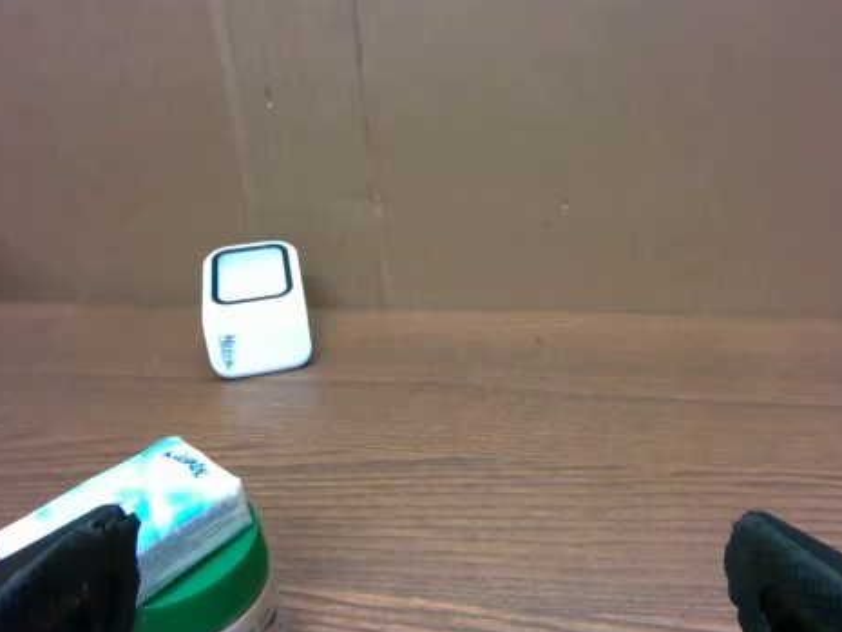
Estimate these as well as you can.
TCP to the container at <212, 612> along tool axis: 0.083 meters
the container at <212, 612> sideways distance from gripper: 0.090 meters to the left
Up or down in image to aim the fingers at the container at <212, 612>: down
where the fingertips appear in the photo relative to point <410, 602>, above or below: above
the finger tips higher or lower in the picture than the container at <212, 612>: higher
